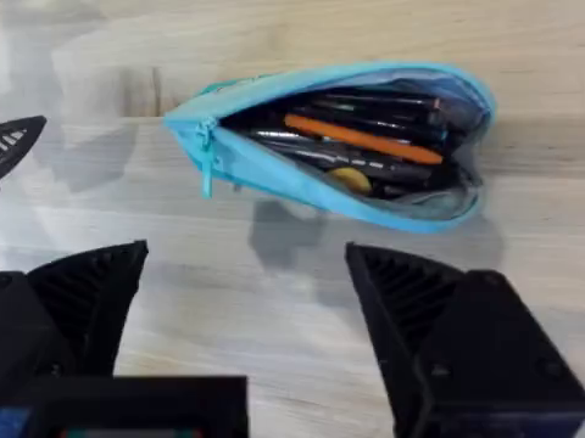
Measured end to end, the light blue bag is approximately 215 millimetres.
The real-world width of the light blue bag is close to 86 millimetres.
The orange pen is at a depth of 320 millimetres.
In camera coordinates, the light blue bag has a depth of 275 millimetres.
